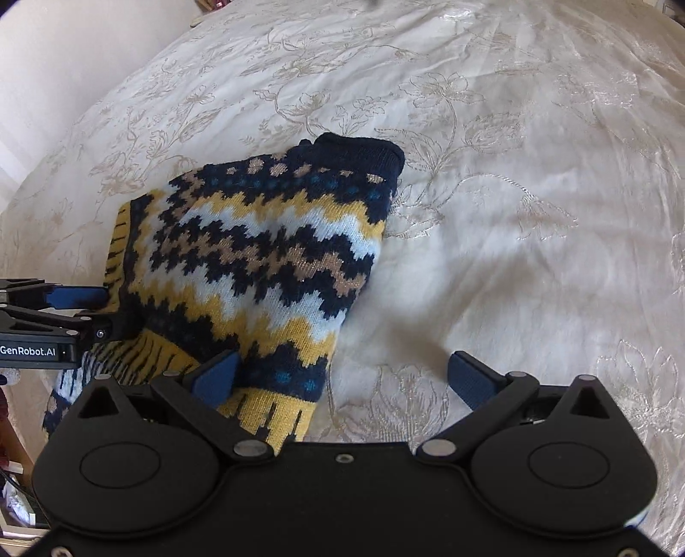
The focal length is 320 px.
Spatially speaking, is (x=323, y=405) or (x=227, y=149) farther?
(x=227, y=149)

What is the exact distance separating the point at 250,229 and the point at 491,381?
143 mm

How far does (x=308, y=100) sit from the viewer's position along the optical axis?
0.29 metres

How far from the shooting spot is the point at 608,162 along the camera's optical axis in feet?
0.56

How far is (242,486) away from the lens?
0.04 meters

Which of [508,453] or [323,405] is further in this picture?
[323,405]

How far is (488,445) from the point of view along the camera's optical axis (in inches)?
2.12

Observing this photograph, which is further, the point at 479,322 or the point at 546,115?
the point at 546,115

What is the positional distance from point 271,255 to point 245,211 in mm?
45

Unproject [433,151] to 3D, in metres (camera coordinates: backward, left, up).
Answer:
(-0.219, -0.066, 0.097)

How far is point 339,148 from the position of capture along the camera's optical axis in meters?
0.19

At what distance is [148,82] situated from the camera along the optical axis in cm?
49.2

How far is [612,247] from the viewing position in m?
0.15

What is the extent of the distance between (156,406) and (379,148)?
177 mm

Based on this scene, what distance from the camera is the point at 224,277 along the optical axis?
15.8cm

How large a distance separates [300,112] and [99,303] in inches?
10.00

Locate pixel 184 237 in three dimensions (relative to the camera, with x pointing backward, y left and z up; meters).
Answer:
(-0.183, 0.102, 0.028)
